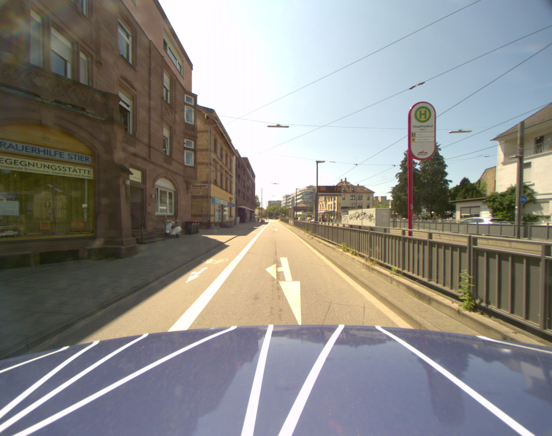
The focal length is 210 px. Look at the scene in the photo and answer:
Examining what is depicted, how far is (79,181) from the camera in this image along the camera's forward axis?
6.51 metres

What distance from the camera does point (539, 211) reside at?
66.0 feet

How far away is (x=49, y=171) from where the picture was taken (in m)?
5.97

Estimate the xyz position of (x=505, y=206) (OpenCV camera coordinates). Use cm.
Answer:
(2397, -115, 2245)

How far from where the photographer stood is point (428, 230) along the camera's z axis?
18812mm

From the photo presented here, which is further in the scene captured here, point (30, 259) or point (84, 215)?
point (84, 215)

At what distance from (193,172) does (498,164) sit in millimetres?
32105

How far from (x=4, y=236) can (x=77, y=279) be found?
9.21 ft

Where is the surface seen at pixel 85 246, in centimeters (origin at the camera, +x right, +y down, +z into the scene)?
(-609, 91, 650)

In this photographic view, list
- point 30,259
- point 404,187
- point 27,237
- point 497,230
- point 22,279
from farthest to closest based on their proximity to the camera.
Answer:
point 404,187 → point 497,230 → point 27,237 → point 30,259 → point 22,279

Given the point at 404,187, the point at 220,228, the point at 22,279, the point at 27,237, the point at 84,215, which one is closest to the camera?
the point at 22,279

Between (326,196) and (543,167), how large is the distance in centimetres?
2239

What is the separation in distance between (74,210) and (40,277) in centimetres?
256

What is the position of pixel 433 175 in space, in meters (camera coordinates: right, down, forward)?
(31.52, -8.57, 42.81)

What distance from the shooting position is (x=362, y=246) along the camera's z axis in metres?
6.09

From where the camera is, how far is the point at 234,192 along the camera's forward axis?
3889 centimetres

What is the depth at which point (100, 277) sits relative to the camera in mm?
5281

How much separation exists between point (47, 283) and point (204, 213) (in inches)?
759

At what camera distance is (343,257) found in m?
6.99

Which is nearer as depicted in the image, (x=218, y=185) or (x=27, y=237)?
(x=27, y=237)

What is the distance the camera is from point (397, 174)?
46.1 m

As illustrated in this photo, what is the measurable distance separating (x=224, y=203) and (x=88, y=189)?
23.0m

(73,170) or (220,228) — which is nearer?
(73,170)
